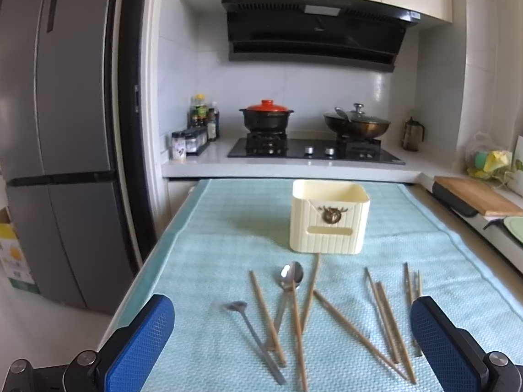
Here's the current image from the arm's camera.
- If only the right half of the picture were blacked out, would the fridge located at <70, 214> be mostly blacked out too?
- no
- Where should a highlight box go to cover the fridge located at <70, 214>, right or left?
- left
